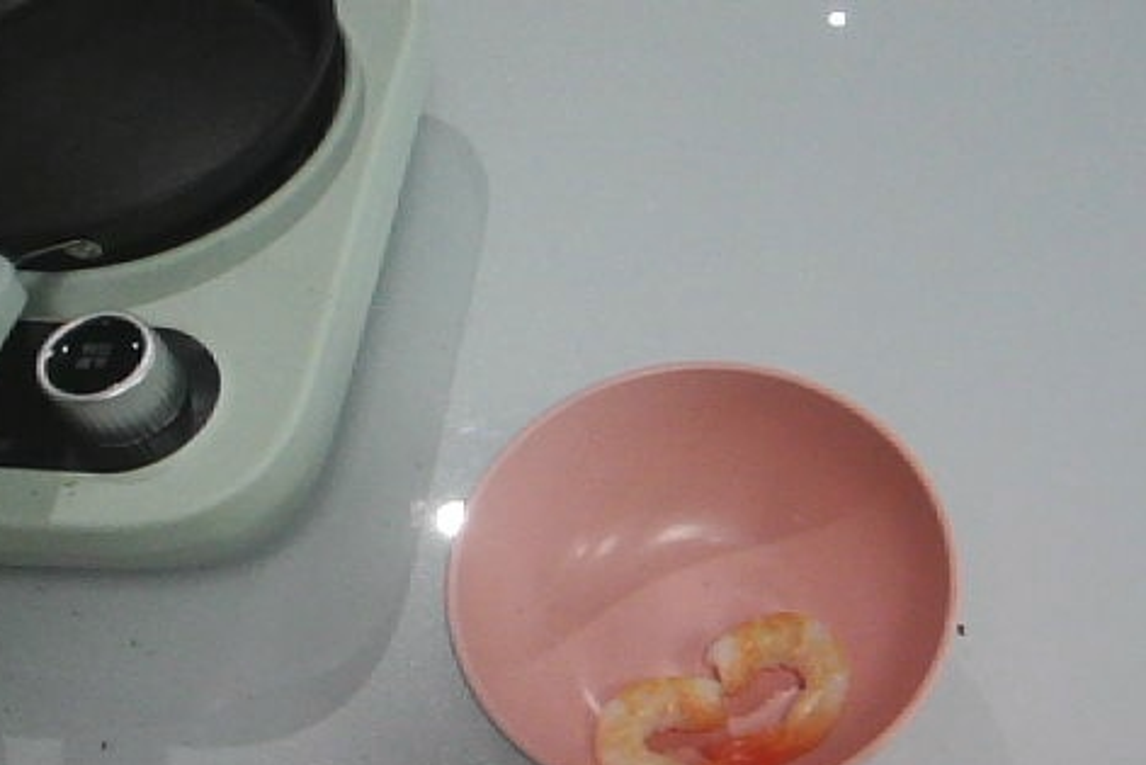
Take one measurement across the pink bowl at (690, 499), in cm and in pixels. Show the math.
True size ≈ 13.2 cm
Edges: (447, 591), (955, 591)
Size in pixels = 955 - 447 = 508 px
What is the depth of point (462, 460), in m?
0.403
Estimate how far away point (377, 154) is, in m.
0.394
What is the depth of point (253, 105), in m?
0.399
